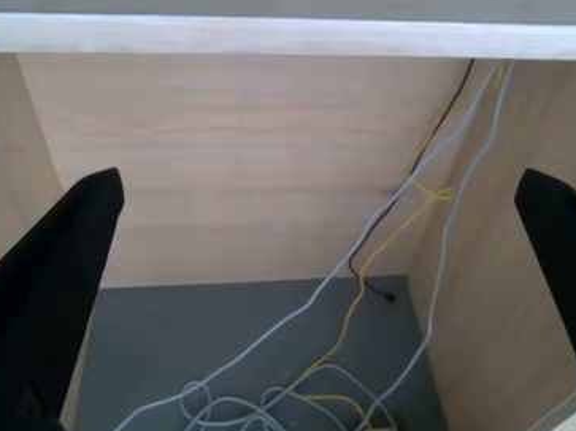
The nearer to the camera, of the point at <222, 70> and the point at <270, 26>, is the point at <270, 26>.
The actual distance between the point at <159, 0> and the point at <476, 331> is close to eight hundred ninety-eight millimetres.
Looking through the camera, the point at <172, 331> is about one thousand one hundred forty-five millimetres away.
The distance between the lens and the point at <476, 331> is nine hundred forty-nine millimetres.
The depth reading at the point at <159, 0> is one hundred ninety-three millimetres.
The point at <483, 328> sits nine hundred twenty-four millimetres from the camera.
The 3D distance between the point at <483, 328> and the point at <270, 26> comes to eight hundred sixty-two millimetres.
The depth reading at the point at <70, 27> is one hundred seventy millimetres.
